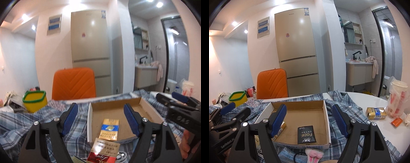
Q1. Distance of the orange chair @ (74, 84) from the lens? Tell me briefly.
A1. Somewhere near 0.503 m.

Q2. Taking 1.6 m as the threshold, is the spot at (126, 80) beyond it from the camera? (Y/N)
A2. N

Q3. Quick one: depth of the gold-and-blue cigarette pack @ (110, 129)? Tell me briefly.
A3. I'd say 0.200 m.

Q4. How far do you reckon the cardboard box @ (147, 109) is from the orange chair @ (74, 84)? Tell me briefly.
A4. Approximately 0.453 m.

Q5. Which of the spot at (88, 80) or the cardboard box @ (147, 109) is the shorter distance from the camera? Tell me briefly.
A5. The cardboard box @ (147, 109) is closer to the camera.

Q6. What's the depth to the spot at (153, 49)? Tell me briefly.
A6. That's 1.583 m.

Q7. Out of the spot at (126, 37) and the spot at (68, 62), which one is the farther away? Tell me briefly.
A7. My answer is the spot at (68, 62).

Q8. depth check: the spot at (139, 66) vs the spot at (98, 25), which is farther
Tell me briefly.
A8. The farther one is the spot at (139, 66).

